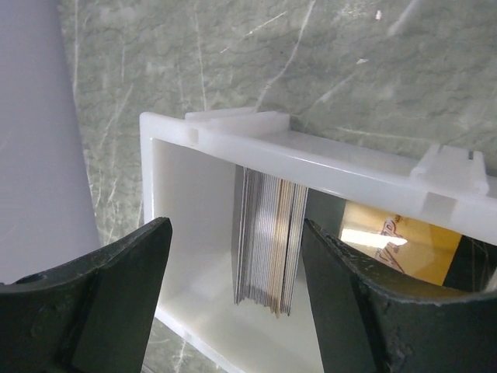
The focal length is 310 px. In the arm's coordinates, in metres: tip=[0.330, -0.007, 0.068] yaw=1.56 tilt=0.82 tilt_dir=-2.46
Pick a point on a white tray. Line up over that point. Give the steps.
White tray: pixel (255, 144)
Spot straight below the gripper: (301, 198)
Error right in the image ≈ 0.019 m (as if seen from straight overhead; perspective puts the point's pixel left of the landing spot)
Error up in the image ≈ 0.043 m
Image right, in the arm's axes = (cos(yaw), sin(yaw)) = (cos(1.56), sin(1.56)) = (0.011, 1.000)
Image up, in the arm's axes = (-sin(yaw), cos(yaw)) = (-1.000, 0.011)
Move = error right × image right + error up × image up = 0.019 × (0.011, 1.000) + 0.043 × (-1.000, 0.011) = (-0.043, 0.019) m
New position = tip + move = (0.330, -0.007) + (-0.043, 0.019) = (0.287, 0.012) m
Distance to move = √((-0.043)² + 0.019²) = 0.047 m
Already lined up (within 0.02 m)? 0.047 ≥ 0.02, so no
